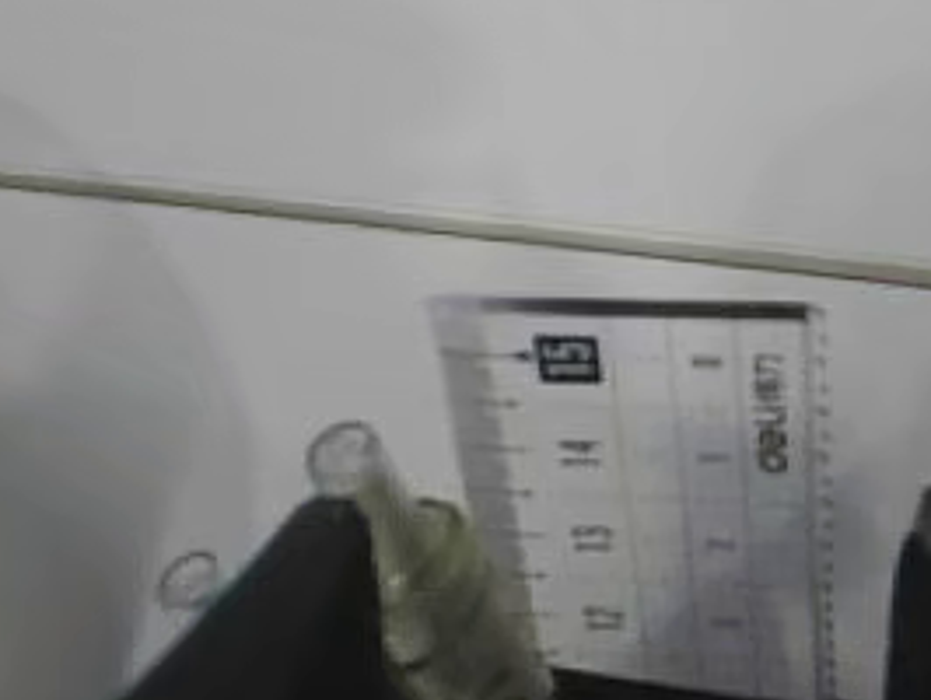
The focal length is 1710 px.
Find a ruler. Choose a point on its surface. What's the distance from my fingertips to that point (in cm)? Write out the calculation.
Where the fingertips would meet: pixel (627, 542), depth ~ 12.1 cm
Ruler: pixel (642, 439), depth ~ 13.0 cm
Forward = object depth - fingertip depth = 13.0 - 12.1 = 0.9 cm
Right of the fingertips ~ 0.1 cm
Down from the fingertips ~ -0.6 cm
Straight-line distance = sqrt(forward**2 + right**2 + down**2) = sqrt(0.9**2 + 0.1**2 + (-0.6)**2) = 1.1 cm
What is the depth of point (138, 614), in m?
0.266
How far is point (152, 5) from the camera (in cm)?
32.2
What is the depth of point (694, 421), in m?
0.128
